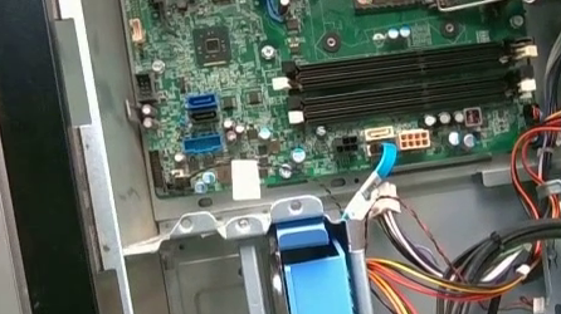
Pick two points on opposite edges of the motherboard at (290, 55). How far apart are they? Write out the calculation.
Real size: about 24.0 cm
Edge pixels: (131, 55), (532, 55)
Size in pixels = 532 - 131 = 401 px
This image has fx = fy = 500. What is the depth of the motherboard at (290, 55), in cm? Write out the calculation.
Depth = focal length * real size / size in pixels = 500 * 24.0 / 401 = 29.9 cm
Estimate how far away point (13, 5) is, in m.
0.140
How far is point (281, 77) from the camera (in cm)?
30.1
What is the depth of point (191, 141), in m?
0.296
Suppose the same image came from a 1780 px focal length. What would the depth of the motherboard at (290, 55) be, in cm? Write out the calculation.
Depth = focal length * real size / size in pixels = 1780 * 24.0 / 401 = 106.5 cm
